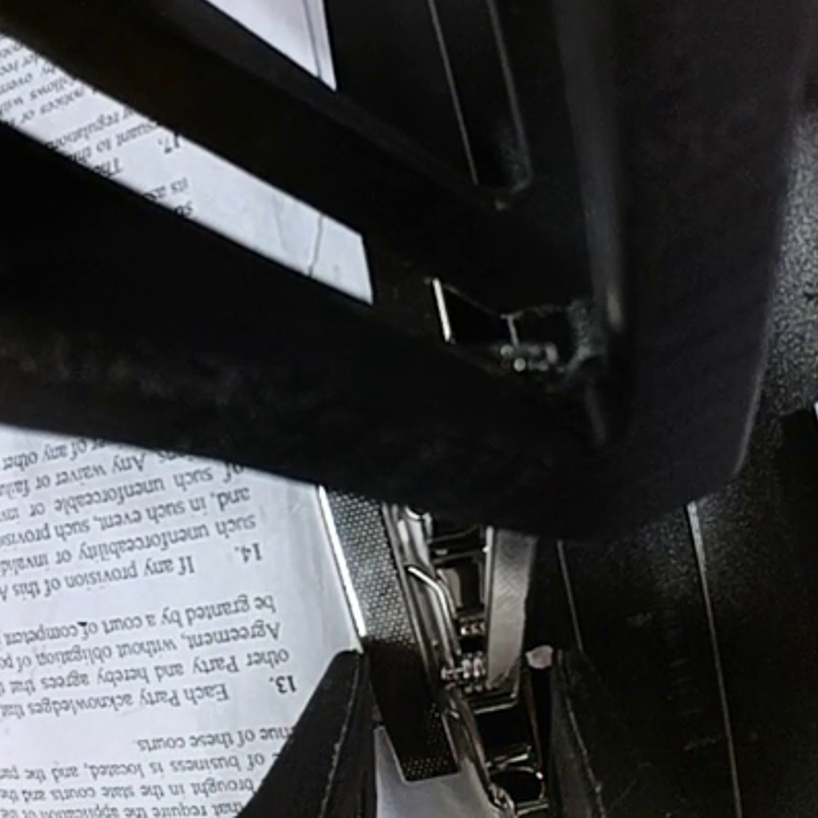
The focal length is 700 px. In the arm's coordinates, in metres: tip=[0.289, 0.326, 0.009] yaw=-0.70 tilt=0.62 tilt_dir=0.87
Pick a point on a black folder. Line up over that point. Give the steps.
Black folder: at (645, 654)
Going straight down, the gripper lands at: (462, 672)
Gap right in the picture ≈ 0.028 m
Gap up in the picture ≈ 0.001 m
Picture right, in the arm's axes = (cos(yaw), sin(yaw)) = (cos(-0.70), sin(-0.70)) = (0.765, -0.644)
Picture up, in the arm's axes = (-sin(yaw), cos(yaw)) = (0.644, 0.765)
Move = gap right · picture right + gap up · picture up = 0.028 · (0.765, -0.644) + 0.001 · (0.644, 0.765) = (0.022, -0.017) m
New position = tip + move = (0.289, 0.326) + (0.022, -0.017) = (0.311, 0.309) m
Distance to move = √(0.022² + (-0.017)²) = 0.028 m
Lined up to begin with (within 0.02 m)? 0.028 ≥ 0.02, so no
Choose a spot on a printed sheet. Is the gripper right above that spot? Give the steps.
Printed sheet: at (19, 612)
Going straight down, the gripper lands at: (462, 672)
Gap right in the picture ≈ -0.077 m
Gap up in the picture ≈ 0.004 m
Picture right, in the arm's axes = (cos(yaw), sin(yaw)) = (cos(-0.70), sin(-0.70)) = (0.765, -0.644)
Picture up, in the arm's axes = (-sin(yaw), cos(yaw)) = (0.644, 0.765)
Move = gap right · picture right + gap up · picture up = -0.077 · (0.765, -0.644) + 0.004 · (0.644, 0.765) = (-0.056, 0.053) m
New position = tip + move = (0.289, 0.326) + (-0.056, 0.053) = (0.233, 0.379) m
Distance to move = √((-0.056)² + 0.053²) = 0.077 m
Lined up (within 0.02 m)? 0.077 ≥ 0.02, so no
